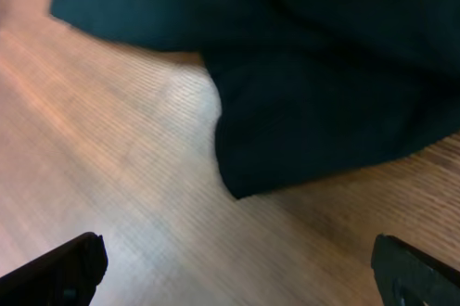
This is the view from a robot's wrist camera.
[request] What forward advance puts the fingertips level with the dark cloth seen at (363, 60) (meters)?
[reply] 0.062 m
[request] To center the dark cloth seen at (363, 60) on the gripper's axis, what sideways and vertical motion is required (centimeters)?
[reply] right 5.4 cm, up 4.7 cm
